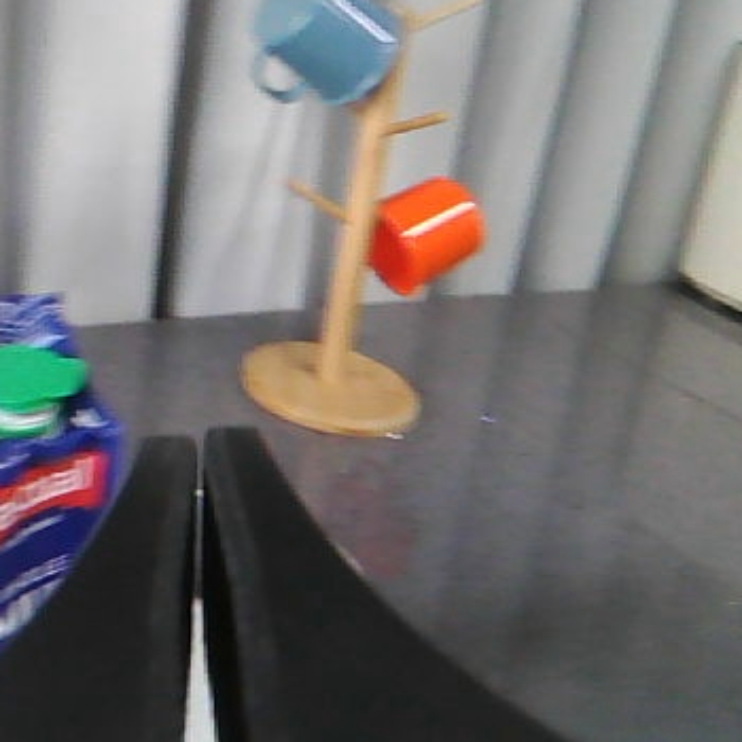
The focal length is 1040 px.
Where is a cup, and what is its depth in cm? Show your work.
Pixel: (336, 37)
Opposite edges: (261, 5), (376, 86)
Size in pixels = sqrt((376 - 261)^2 + (86 - 5)^2) = 141 px
Actual size: about 9.1 cm
Distance = focal length * actual size / size in pixels = 1040 * 9.1 / 141 = 67.1 cm
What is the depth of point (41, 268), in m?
0.791
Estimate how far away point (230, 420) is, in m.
0.708
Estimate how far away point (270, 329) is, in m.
0.864
